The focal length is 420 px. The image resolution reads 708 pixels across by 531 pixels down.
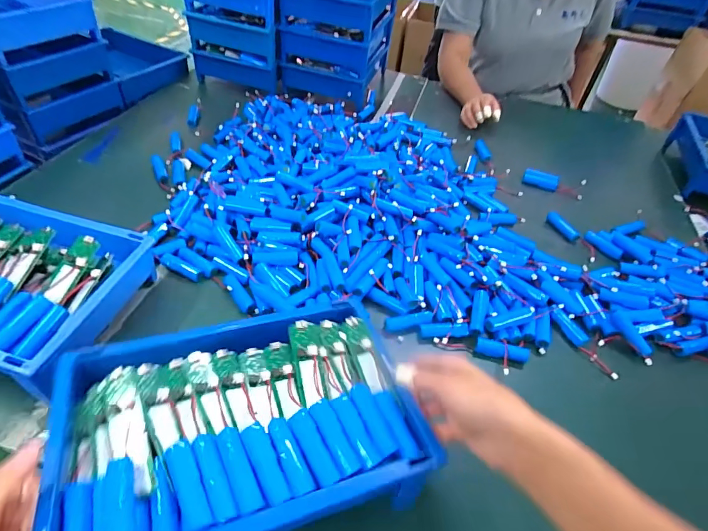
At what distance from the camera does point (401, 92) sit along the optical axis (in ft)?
3.657

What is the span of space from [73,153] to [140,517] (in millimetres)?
751

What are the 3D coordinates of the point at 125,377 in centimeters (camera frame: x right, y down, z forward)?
(-20.9, 10.3, 38.3)

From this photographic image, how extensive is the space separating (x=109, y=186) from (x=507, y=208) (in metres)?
0.769

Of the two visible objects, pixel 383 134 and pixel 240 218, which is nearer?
pixel 240 218

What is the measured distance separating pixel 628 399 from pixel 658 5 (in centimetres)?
181.2

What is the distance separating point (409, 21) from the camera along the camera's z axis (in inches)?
98.58

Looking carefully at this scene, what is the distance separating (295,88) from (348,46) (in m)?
0.179

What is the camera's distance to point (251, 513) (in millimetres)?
321

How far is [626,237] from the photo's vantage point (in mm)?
719

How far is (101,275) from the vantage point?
51.3 centimetres

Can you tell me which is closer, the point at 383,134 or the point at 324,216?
the point at 324,216

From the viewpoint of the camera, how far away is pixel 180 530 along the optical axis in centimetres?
31.6

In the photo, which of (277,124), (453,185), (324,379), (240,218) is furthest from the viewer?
(277,124)

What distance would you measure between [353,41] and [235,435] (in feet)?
2.794

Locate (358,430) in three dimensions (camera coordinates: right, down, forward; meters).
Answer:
(0.004, 0.147, 0.373)

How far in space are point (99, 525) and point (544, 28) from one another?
51.17 inches

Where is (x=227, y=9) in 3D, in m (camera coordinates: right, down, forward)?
(-0.282, -0.569, 0.929)

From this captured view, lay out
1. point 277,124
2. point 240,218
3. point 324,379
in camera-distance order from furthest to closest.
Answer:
point 277,124
point 240,218
point 324,379

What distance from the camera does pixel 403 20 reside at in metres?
2.509

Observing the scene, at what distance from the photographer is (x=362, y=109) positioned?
1005 mm

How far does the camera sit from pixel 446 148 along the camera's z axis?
0.900m
